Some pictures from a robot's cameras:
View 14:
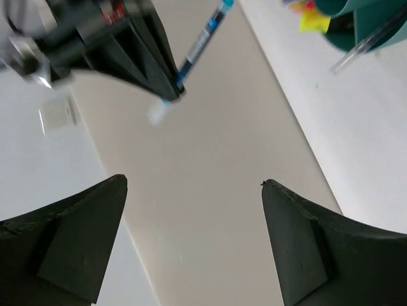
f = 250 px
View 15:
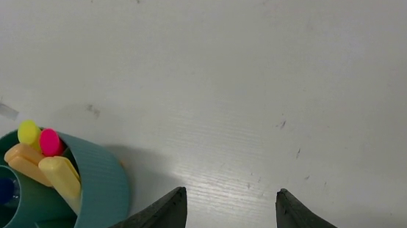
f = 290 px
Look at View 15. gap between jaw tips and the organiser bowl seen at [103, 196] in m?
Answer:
Around 0.200 meters.
